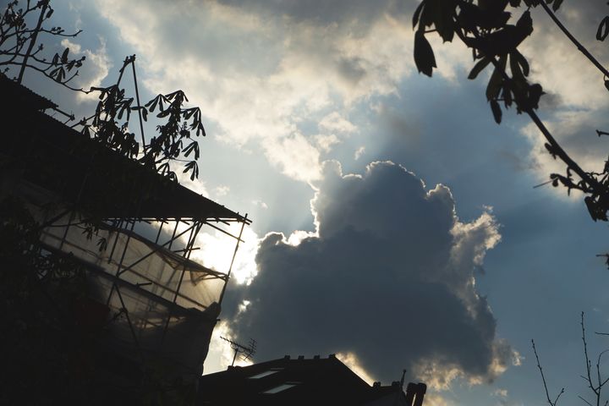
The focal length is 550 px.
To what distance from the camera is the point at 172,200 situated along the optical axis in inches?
640

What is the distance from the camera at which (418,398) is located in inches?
975

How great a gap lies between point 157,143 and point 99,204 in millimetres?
810

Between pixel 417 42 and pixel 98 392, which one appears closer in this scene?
pixel 417 42

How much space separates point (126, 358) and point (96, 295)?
1825 millimetres

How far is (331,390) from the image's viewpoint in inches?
997

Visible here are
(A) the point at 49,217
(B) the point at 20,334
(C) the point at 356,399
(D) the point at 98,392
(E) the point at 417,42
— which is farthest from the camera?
(C) the point at 356,399

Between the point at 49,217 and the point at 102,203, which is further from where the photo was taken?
the point at 49,217

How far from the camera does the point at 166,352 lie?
1546 cm

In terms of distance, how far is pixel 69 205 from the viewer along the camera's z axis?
18.5 feet

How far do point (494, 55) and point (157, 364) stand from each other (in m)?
4.05

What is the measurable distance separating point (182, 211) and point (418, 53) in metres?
16.5

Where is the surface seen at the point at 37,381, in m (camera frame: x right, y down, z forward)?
(-1.95, 1.30, 4.02)

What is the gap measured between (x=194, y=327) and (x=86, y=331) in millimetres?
12349

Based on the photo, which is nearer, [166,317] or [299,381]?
[166,317]

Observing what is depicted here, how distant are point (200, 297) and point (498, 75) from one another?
15841 mm

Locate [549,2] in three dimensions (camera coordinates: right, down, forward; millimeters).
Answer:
(1255, -1025, 2820)

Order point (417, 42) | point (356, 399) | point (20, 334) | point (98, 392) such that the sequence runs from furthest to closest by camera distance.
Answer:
point (356, 399), point (98, 392), point (20, 334), point (417, 42)

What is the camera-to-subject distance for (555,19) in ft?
7.79

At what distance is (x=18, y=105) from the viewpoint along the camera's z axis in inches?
292

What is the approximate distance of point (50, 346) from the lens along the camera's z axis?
4.31 metres

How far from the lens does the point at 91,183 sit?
17.8ft

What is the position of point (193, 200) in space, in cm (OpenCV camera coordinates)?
(-333, -6, 1650)
